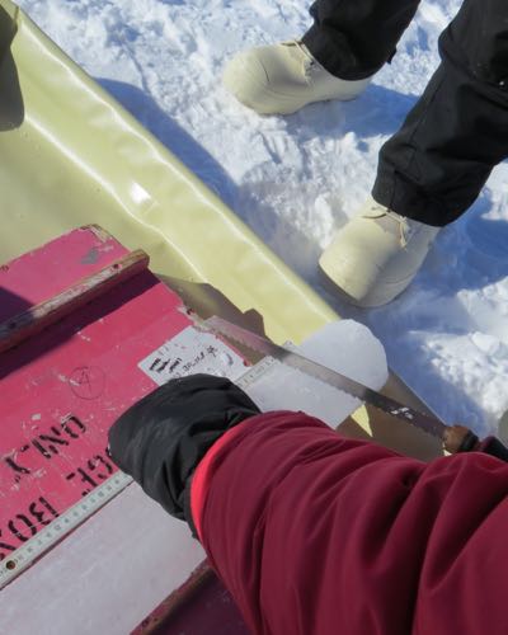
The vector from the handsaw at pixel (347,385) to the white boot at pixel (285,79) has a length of 2.2 ft.
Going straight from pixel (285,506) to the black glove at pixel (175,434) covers 0.6 ft.
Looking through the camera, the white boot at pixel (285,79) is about 5.6 ft away.
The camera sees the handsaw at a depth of 4.1 ft.
